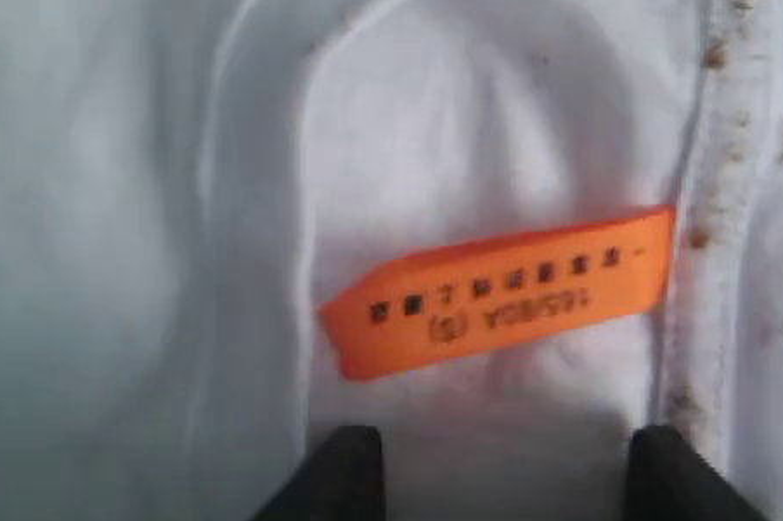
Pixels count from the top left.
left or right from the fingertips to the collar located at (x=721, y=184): Right
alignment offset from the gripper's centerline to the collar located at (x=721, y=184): Right: 0.030 m / up: 0.040 m
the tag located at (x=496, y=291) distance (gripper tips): 0.029 m
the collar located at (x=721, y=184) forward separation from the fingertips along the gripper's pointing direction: 0.017 m
